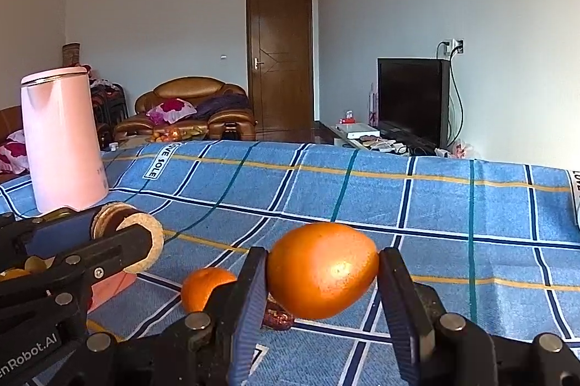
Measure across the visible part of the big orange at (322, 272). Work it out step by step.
True size ≈ 3.2 cm
Edge pixels: (322, 222), (322, 319)
Size in the image = 319 - 222 = 97 px
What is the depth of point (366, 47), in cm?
278.6
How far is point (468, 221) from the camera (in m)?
0.347
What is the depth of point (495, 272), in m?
0.268
